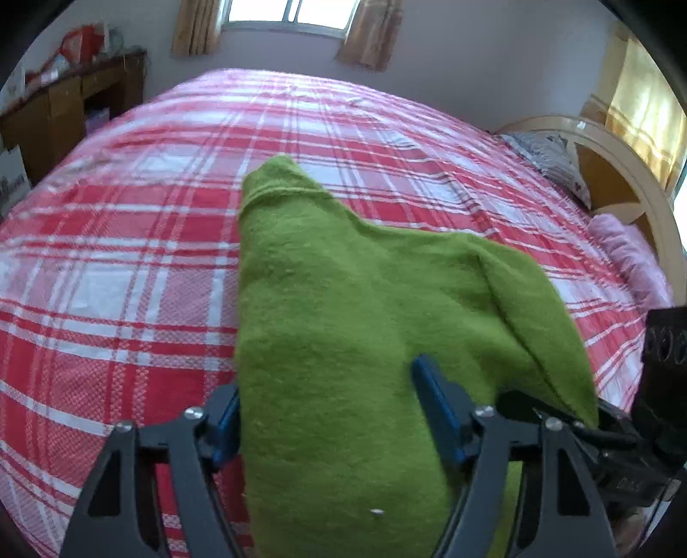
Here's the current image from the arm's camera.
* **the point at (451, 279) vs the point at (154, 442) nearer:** the point at (154, 442)
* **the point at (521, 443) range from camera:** 58mm
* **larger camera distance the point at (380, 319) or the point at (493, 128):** the point at (493, 128)
